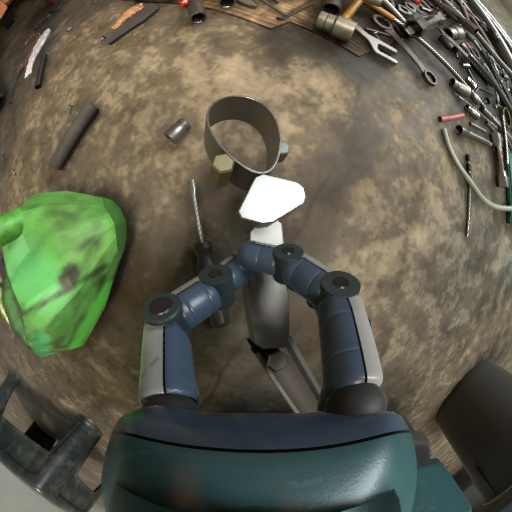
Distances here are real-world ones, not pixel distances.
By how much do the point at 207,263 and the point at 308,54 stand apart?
24.5cm

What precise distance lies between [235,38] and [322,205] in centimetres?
21.0

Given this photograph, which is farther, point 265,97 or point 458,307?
point 458,307

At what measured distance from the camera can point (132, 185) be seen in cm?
18.9

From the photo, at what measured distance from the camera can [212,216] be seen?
19.9 cm

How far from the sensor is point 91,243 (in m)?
0.135

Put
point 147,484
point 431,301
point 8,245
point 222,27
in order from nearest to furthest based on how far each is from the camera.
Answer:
point 147,484, point 8,245, point 222,27, point 431,301

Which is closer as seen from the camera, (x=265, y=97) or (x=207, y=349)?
(x=265, y=97)

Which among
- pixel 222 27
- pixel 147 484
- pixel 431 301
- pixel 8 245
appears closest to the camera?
pixel 147 484

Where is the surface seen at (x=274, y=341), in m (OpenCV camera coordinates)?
(0.010, 0.045, 0.113)

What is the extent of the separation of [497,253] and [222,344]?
0.463 metres

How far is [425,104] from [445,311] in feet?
0.929

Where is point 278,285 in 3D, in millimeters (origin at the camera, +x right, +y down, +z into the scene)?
(12, 16, 117)

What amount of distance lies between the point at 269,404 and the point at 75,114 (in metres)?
0.436

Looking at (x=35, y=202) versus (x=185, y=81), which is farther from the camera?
(x=185, y=81)

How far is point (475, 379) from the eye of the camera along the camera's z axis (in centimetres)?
24.4

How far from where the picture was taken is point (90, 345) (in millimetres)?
222

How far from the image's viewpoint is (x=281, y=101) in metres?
0.179

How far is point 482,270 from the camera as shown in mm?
227

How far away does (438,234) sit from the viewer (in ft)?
0.694

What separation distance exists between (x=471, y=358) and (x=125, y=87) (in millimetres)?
702

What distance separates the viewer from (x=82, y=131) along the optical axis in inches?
6.51

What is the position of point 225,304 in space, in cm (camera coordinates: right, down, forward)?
(-1.4, 2.2, 9.9)
